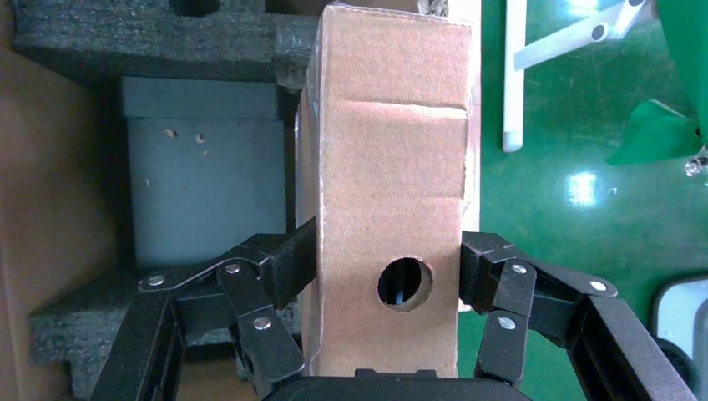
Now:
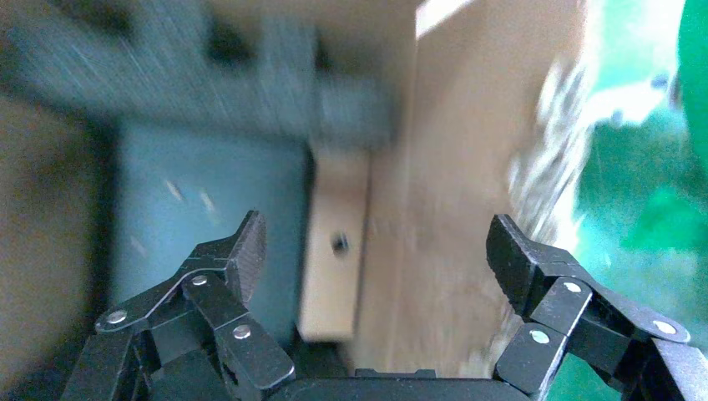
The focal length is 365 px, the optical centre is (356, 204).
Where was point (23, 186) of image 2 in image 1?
[51, 131]
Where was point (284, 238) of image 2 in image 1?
[270, 169]
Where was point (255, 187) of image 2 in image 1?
[240, 126]
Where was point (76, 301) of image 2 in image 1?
[107, 230]
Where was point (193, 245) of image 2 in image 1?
[194, 180]
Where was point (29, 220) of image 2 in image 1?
[59, 159]
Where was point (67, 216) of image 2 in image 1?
[89, 160]
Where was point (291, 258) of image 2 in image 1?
[278, 186]
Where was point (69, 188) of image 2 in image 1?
[87, 137]
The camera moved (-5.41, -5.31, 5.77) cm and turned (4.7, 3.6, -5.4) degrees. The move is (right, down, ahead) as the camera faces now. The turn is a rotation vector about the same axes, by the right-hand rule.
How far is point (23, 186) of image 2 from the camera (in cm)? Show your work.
In image 1: (51, 131)
Lens distortion: small
Corrected for the turn = (51, 131) rotated by (-4.7, -3.6, 5.4) degrees = (23, 128)
Parallax in y = 128 − 186 = -58 px
Pixels from centre = 128 − 204 = -76 px
Depth = (focal length × move down − pixels from centre × move ahead) ÷ parallax = (365 × (-5.31) − (-76) × 5.77) ÷ (-58) = (-1938.15 − (-438.52)) ÷ (-58) = -1499.63 ÷ (-58) = 25.9 cm
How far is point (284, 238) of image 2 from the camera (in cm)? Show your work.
In image 1: (270, 169)
Lens distortion: small
Corrected for the turn = (270, 169) rotated by (-4.7, -3.6, 5.4) degrees = (248, 190)
Parallax in y = 190 − 238 = -48 px
Pixels from centre = 190 − 204 = -14 px
Depth = (focal length × move down − pixels from centre × move ahead) ÷ parallax = (365 × (-5.31) − (-14) × 5.77) ÷ (-48) = (-1938.15 − (-80.78)) ÷ (-48) = -1857.37 ÷ (-48) = 38.7 cm
